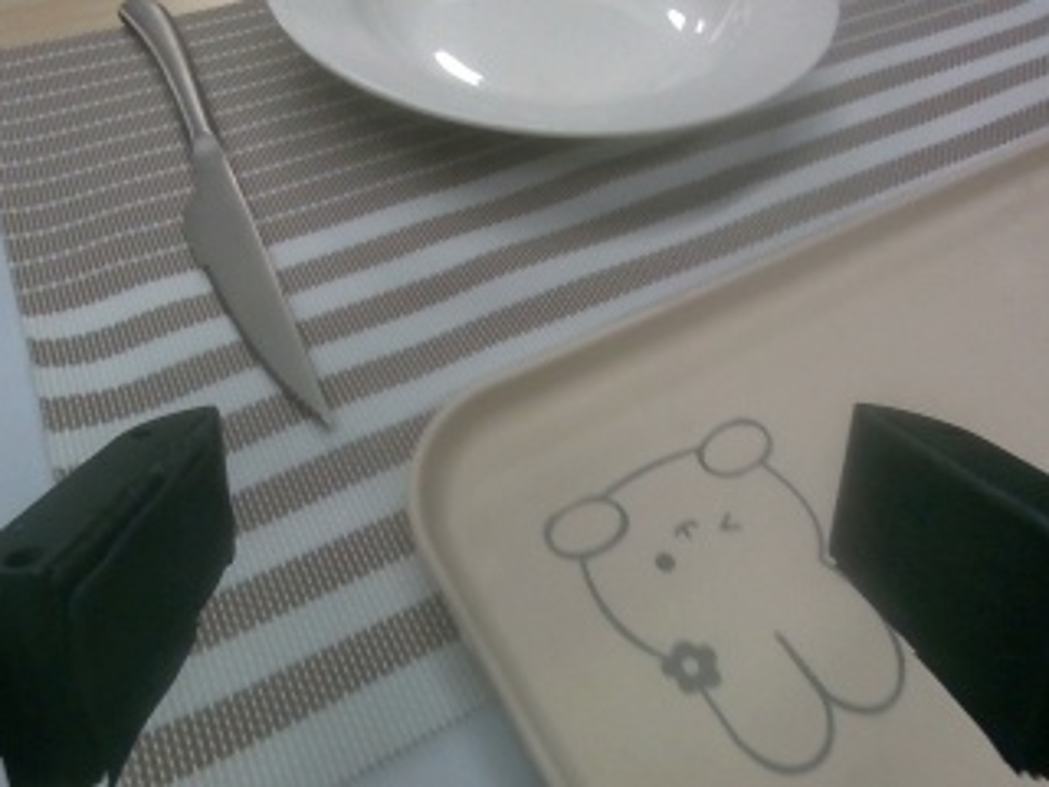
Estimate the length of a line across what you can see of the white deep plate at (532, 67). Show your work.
Actual span ~ 15.6 cm
Edge pixels: (326, 68), (811, 68)
Span in pixels = 811 - 326 = 485 px
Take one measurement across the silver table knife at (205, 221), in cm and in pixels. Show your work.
Actual span ~ 2.1 cm
Edge pixels: (183, 230), (244, 206)
Span in pixels = sqrt((244 - 183)**2 + (230 - 206)**2) = 66 px
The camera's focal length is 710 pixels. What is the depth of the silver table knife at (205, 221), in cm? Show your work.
Distance from the camera = focal length * actual span / span in pixels = 710 * 2.1 / 66 = 22.6 cm
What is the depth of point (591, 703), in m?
0.15
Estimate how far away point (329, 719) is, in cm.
14.8
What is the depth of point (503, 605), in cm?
16.0
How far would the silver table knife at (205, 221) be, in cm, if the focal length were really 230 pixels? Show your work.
Distance from the camera = focal length * actual span / span in pixels = 230 * 2.1 / 66 = 7.3 cm
